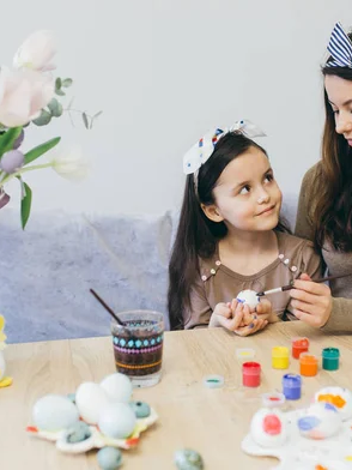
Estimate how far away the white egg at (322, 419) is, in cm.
89.2
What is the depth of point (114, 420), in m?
0.876
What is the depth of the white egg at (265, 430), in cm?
86.5
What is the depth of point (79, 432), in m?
0.876
